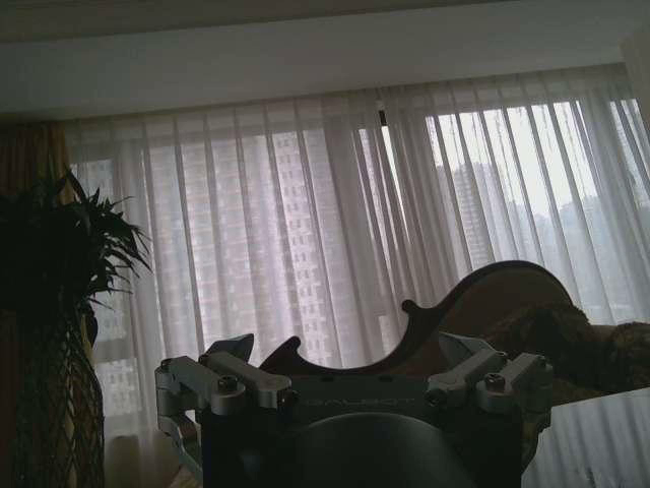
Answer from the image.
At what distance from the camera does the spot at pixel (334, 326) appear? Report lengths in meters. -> About 2.36 meters from the camera.
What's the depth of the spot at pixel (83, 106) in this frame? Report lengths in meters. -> Its depth is about 2.14 meters.
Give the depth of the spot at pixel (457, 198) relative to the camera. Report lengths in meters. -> Depth: 2.59 meters.
